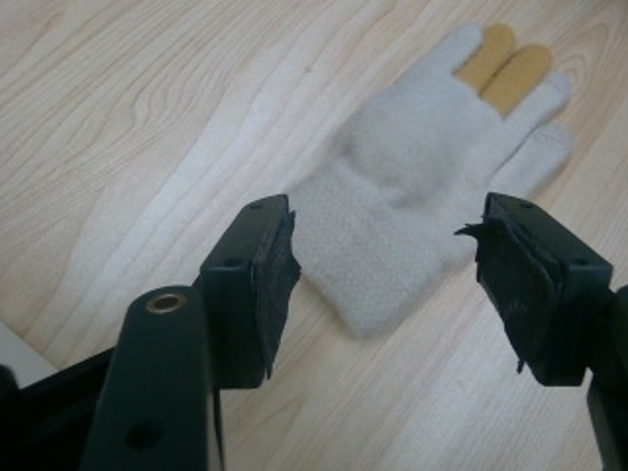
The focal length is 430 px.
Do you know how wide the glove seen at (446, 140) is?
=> Approx. 3.0 inches
